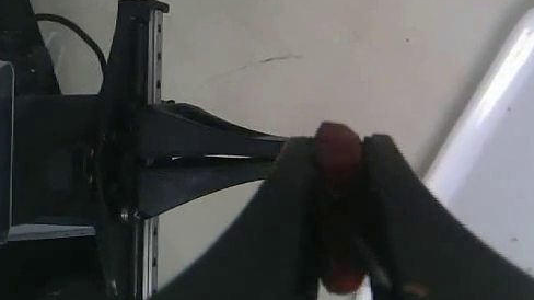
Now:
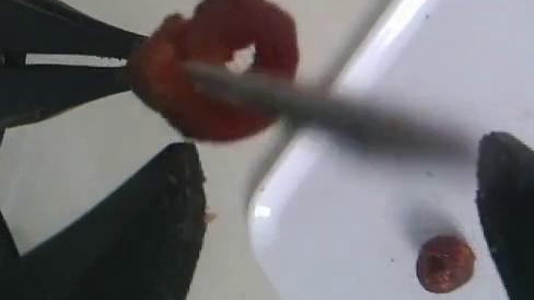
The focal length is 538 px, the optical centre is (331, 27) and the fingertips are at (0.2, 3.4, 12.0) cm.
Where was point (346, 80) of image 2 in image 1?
[438, 171]
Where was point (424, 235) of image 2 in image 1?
out of view
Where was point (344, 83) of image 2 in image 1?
[436, 174]
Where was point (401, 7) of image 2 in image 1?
[482, 102]
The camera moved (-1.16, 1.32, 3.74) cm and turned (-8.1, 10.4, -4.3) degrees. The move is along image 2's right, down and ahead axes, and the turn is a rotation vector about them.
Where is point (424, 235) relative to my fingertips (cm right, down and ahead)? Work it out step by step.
Match in image 1: out of view, so can't triangulate
Estimated depth ≈ 28.7 cm
Right of the camera = (x - centre x) * depth / focal length = (424 - 331) * 28.7 / 538 = 5.0 cm
Down from the camera = (y - centre y) * depth / focal length = (235 - 27) * 28.7 / 538 = 11.1 cm
Offset = (right, down, depth) - fingertips = (5.0, 11.1, 28.7) - (0.2, 3.4, 12.0) = (4.8, 7.7, 16.7) cm
Between the fingers? no
